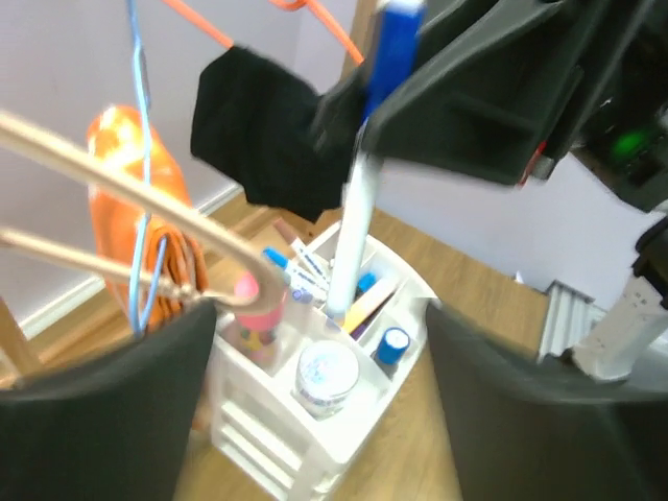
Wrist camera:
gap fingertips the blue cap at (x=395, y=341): 10.8 in
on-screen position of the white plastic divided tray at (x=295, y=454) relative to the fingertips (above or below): below
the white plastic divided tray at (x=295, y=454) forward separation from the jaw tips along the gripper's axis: 1.3 in
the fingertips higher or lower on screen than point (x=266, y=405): higher
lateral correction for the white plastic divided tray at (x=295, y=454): left 1.4 in
